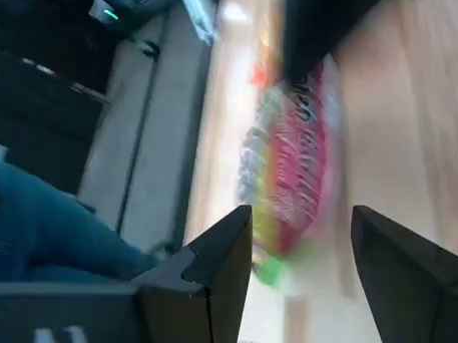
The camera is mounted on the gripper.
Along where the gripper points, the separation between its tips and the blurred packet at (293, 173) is 2.9 centimetres.
